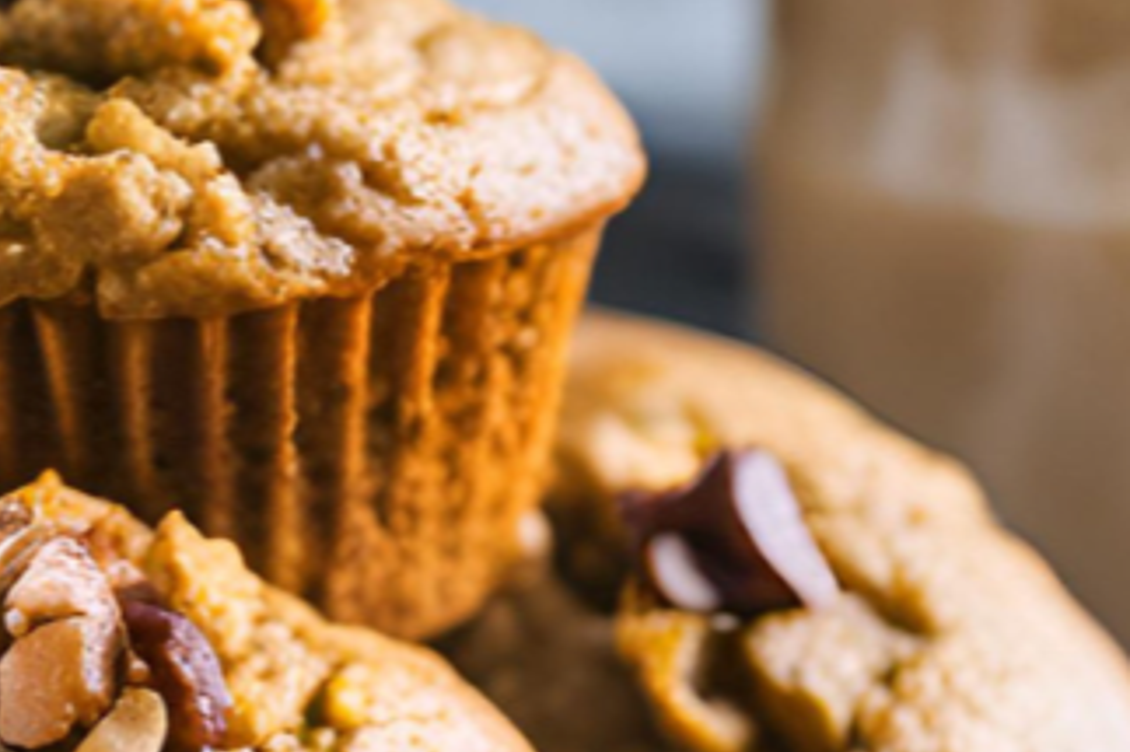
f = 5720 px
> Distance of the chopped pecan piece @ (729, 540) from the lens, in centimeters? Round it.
approx. 40 cm
